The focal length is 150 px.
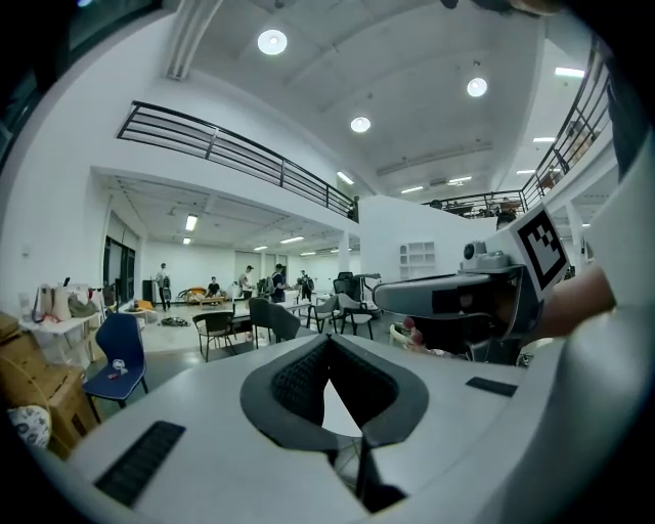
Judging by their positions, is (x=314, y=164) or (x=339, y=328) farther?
(x=314, y=164)

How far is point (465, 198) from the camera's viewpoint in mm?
4881

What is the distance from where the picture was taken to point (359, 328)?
306.0 cm

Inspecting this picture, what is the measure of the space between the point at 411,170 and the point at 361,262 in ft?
18.81

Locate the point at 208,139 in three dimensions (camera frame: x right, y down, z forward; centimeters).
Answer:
(-218.1, -215.4, 197.2)

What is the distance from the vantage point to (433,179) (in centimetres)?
720.4

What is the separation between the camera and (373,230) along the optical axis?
5.21 metres

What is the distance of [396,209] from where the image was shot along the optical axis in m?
4.80

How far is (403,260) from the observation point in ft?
14.55

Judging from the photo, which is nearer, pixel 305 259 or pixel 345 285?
pixel 345 285

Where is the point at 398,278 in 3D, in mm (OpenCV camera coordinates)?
(2120, 626, 4452)

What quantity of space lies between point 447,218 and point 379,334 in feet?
12.65

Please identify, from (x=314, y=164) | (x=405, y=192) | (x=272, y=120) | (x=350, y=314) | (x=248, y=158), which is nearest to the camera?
(x=350, y=314)

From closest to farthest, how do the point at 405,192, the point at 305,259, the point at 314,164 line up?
the point at 314,164
the point at 305,259
the point at 405,192

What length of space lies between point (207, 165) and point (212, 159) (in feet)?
1.26

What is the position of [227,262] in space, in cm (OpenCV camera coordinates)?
(-470.5, 19.8, 650.4)

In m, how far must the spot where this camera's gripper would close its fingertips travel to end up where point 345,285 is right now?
3.27

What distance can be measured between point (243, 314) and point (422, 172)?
941.6 cm

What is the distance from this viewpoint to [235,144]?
2334mm

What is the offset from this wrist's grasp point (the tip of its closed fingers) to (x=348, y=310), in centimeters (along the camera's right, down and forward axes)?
(29.2, 74.1, 216.1)

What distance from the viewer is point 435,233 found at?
13.196 ft

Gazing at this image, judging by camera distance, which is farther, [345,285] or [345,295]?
[345,285]

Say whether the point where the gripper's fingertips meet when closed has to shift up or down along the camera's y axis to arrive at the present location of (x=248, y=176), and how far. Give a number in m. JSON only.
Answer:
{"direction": "up", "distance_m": 1.552}

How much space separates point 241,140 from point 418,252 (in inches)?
206.27

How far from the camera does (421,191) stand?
8.19 metres

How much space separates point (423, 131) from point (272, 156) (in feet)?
18.37

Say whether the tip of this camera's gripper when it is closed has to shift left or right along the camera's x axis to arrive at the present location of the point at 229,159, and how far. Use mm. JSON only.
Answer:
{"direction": "left", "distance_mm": 1829}
